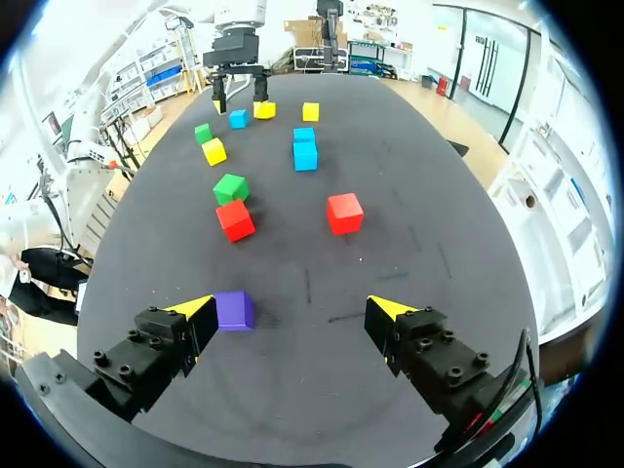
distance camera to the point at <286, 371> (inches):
5.7
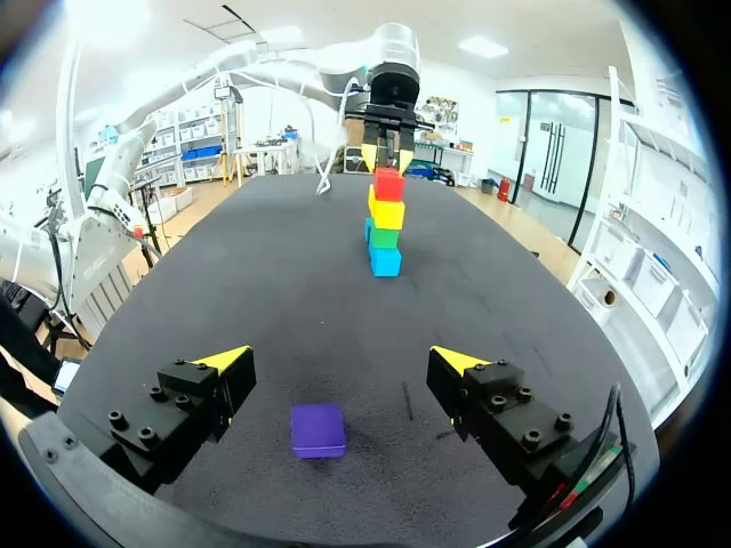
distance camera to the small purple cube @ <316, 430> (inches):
4.4
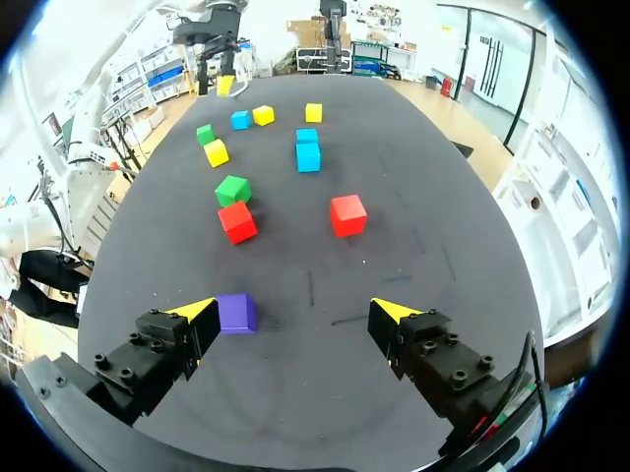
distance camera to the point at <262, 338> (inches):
6.4
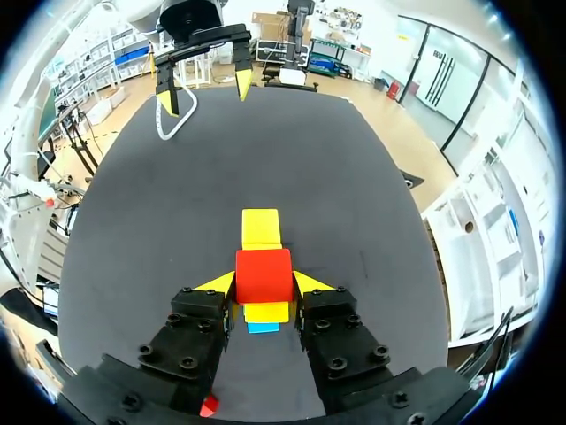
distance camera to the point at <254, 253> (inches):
4.7
